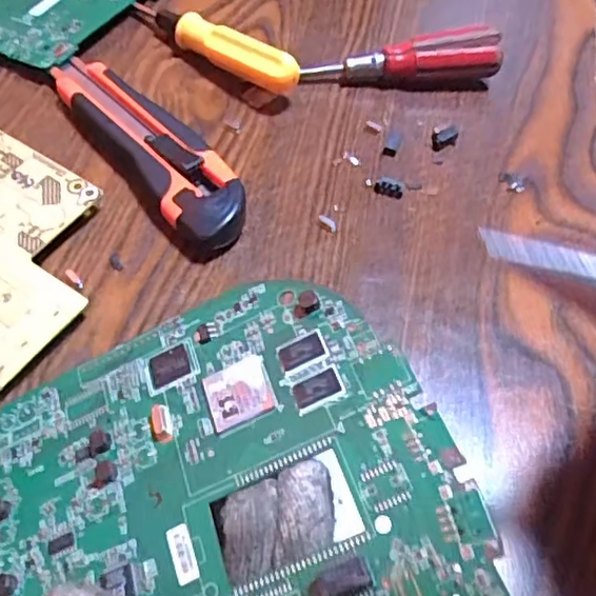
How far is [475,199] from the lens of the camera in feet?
1.11

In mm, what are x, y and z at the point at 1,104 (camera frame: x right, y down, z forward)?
(-162, -106, 354)

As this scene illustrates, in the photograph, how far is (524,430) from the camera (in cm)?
26.8

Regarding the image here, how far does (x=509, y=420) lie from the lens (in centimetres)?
27.0

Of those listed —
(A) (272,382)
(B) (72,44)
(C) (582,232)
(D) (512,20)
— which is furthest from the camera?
(D) (512,20)

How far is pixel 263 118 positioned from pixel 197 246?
0.328 feet

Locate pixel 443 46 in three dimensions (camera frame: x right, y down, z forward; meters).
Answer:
(0.078, -0.136, 0.371)

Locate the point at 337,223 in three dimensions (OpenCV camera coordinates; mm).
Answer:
(19, -35, 320)

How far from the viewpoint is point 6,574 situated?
191 mm

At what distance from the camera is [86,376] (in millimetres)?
219

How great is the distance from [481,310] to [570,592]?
11.6 cm

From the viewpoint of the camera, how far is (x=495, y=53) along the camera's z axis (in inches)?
14.73

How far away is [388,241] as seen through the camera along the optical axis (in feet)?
1.04

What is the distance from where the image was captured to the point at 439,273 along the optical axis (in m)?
0.31

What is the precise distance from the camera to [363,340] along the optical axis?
195 millimetres

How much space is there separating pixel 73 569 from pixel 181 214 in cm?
16.2

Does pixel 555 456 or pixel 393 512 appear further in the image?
pixel 555 456

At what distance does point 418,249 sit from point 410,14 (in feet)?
0.62

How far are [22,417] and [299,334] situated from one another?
0.328 feet

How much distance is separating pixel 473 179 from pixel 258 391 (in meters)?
0.20

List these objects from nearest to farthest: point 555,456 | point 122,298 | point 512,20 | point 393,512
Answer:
point 393,512, point 555,456, point 122,298, point 512,20

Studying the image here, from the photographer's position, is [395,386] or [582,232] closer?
[395,386]

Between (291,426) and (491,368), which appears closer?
(291,426)
